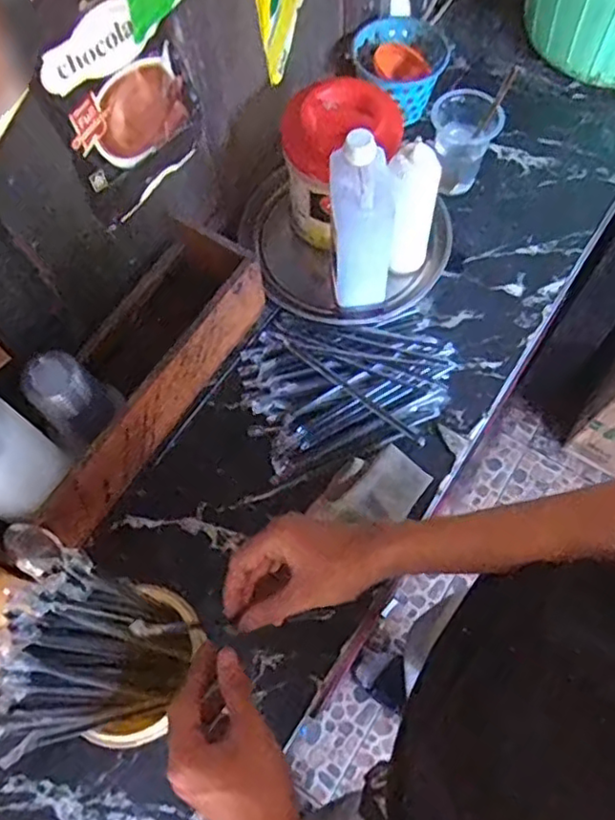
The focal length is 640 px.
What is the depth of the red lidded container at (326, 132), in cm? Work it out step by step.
Endpoints: (329, 77), (329, 249)
Physical size ≈ 21.8 cm
Apparent size = 249 - 77 = 172 px
Distance from the camera = focal length * physical size / apparent size = 640 * 21.8 / 172 = 81.1 cm
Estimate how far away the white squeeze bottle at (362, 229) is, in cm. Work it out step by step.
Endpoints: (362, 128), (362, 308)
Physical size ≈ 21.0 cm
Apparent size = 308 - 128 = 180 px
Distance from the camera = focal length * physical size / apparent size = 640 * 21.0 / 180 = 74.7 cm
